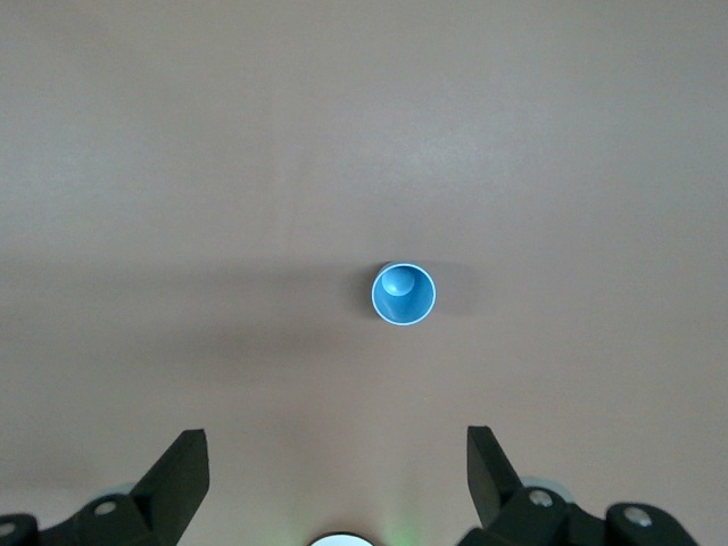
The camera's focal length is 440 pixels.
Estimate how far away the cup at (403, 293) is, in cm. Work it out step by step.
Physical size ~ 9.0 cm
Edge pixels: (372, 293), (435, 293)
Size in the image = 435 - 372 = 63 px
Distance = focal length * physical size / size in the image = 440 * 9.0 / 63 = 62.9 cm
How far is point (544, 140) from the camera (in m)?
0.609
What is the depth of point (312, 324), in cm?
66.0
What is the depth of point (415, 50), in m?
0.591
